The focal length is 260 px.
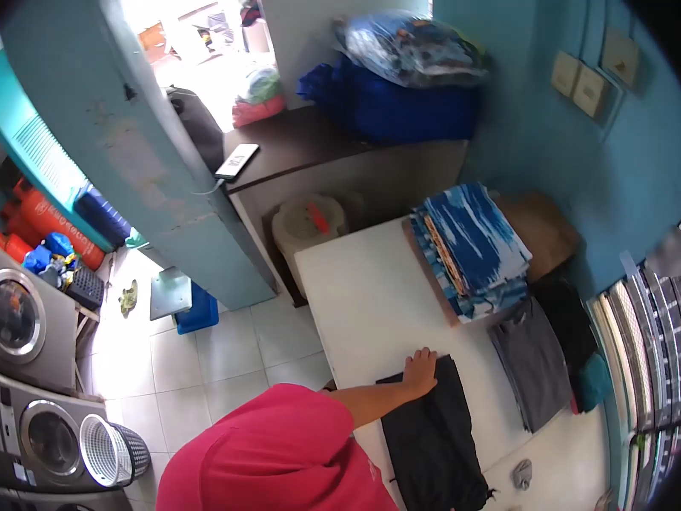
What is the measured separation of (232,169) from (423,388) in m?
0.729

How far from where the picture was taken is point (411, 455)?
470mm

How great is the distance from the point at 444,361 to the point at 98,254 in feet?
8.368

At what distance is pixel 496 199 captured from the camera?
2.863 ft

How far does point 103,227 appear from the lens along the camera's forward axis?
1.443 meters

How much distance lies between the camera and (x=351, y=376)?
0.585 m

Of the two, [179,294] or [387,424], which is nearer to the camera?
[387,424]

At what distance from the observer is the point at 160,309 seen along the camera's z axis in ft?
3.677

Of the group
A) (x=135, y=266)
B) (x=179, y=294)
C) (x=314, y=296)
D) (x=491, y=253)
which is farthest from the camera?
(x=135, y=266)

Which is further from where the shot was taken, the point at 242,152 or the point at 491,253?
the point at 242,152

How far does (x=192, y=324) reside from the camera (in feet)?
4.405

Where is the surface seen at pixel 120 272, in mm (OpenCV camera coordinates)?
(-1919, 125, 1693)

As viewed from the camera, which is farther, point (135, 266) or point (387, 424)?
point (135, 266)

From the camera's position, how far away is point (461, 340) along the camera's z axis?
0.598 meters

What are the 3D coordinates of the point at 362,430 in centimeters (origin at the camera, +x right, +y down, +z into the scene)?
(5.9, 41.5, 52.5)

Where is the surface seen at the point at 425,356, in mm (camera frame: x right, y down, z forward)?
(197, 228, 548)

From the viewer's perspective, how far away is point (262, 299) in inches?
56.18

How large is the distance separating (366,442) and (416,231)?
0.559m

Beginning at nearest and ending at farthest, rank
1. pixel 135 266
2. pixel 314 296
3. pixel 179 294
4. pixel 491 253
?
1. pixel 491 253
2. pixel 314 296
3. pixel 179 294
4. pixel 135 266

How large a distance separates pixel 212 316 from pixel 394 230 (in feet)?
3.897

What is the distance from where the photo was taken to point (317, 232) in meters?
1.071

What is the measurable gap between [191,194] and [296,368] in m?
1.057

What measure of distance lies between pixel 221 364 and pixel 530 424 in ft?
4.743
